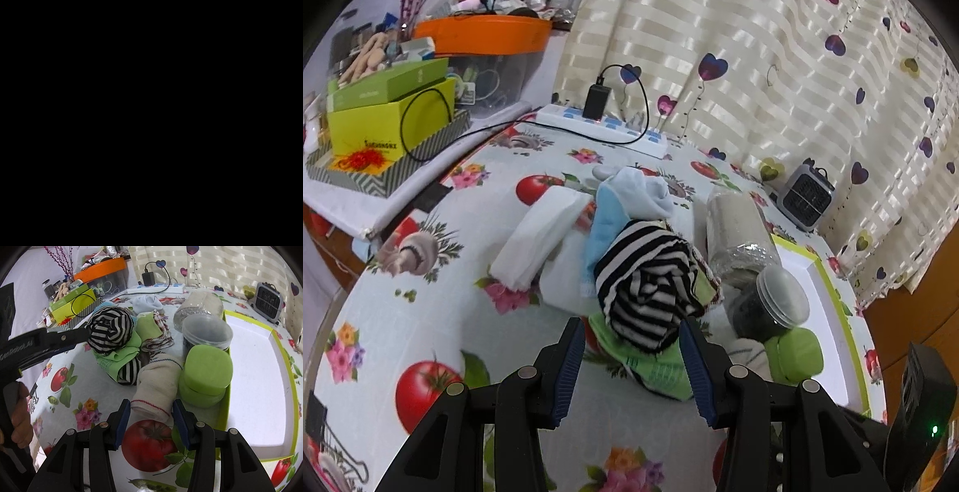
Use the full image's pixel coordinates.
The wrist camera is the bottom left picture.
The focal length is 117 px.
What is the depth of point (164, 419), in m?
0.112
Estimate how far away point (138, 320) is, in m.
0.213
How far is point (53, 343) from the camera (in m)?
0.080
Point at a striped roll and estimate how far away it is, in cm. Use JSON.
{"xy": [110, 333], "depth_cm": 14.9}
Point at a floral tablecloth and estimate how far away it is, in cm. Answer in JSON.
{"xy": [75, 397], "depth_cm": 17.3}
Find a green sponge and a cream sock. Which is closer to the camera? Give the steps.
Green sponge: at (206, 375), depth ≈ 9.2 cm
Cream sock: at (157, 390), depth ≈ 11.4 cm
Compare the depths: 9.2 < 11.4
Answer: green sponge
